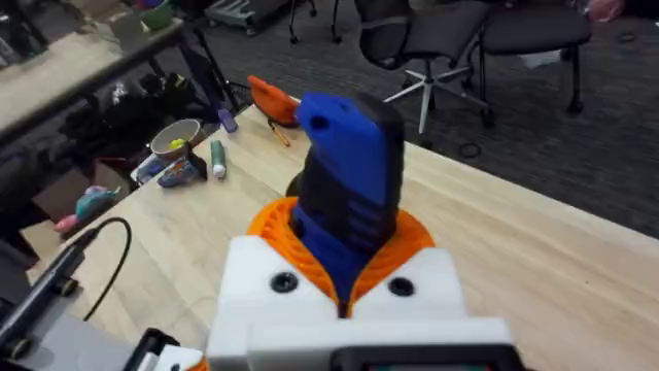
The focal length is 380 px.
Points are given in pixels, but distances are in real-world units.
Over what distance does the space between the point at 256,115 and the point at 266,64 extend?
2.370 meters

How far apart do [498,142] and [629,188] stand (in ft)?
1.984

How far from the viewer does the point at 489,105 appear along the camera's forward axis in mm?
2114

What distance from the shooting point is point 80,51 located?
2.195 m

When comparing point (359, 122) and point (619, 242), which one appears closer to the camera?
point (359, 122)

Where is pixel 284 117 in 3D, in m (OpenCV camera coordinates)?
(-0.128, -0.159, 0.973)

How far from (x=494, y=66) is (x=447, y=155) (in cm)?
89.5

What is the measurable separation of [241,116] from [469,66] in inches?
67.85

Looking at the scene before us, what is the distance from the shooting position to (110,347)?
16.26 inches

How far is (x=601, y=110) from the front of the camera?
79.53 inches

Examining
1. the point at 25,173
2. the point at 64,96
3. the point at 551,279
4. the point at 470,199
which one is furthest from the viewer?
the point at 25,173

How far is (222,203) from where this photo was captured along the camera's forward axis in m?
0.849

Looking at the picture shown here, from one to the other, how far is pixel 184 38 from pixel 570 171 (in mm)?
2205

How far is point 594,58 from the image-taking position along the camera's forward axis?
2349mm

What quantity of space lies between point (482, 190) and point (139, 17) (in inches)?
84.40

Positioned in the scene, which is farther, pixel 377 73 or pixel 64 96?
pixel 377 73

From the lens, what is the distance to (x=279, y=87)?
2948 mm

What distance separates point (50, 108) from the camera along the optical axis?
5.926ft

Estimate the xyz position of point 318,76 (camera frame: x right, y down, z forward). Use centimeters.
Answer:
(-12.0, -79.7, 292.6)

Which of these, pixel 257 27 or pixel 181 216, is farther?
pixel 257 27

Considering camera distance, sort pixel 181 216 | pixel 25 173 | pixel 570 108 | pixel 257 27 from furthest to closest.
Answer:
pixel 257 27, pixel 25 173, pixel 570 108, pixel 181 216

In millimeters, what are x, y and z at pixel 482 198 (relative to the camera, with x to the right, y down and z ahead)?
(272, 35, 692)

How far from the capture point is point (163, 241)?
2.655 ft
